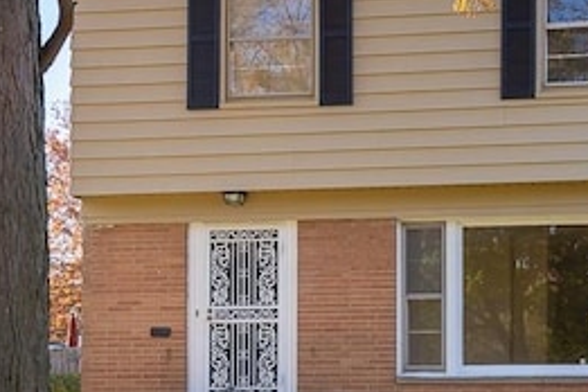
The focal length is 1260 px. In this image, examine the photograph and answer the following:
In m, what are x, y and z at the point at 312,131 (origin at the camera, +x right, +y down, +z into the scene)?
(0.17, -0.60, 11.86)

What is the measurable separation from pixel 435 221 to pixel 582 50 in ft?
6.89

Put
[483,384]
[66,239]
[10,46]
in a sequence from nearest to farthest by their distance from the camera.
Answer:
[10,46]
[483,384]
[66,239]

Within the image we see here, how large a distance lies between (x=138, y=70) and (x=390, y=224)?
2.89 meters

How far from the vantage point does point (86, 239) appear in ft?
41.7

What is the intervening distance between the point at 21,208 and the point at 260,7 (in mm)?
5915

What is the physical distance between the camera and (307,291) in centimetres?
1198

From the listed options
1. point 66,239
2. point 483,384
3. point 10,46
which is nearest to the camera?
point 10,46

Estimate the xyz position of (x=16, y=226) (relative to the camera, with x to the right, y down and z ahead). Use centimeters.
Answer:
(-143, 16, 675)

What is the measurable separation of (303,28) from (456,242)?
253cm

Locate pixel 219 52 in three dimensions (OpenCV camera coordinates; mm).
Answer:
(-701, -1368, 12190)

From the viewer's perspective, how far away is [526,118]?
11301 mm

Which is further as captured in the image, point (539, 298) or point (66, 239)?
point (66, 239)

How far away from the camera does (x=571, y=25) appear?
1139 centimetres

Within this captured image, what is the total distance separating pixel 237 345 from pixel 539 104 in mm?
3697

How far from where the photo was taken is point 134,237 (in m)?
12.5

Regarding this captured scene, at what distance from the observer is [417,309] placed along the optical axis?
11.8m

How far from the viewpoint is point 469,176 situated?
1141cm

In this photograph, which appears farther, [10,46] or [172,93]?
[172,93]

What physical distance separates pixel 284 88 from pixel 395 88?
1116mm

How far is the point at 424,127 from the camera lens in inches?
456

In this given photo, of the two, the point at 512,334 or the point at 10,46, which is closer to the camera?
the point at 10,46

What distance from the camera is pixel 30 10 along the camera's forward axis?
277 inches
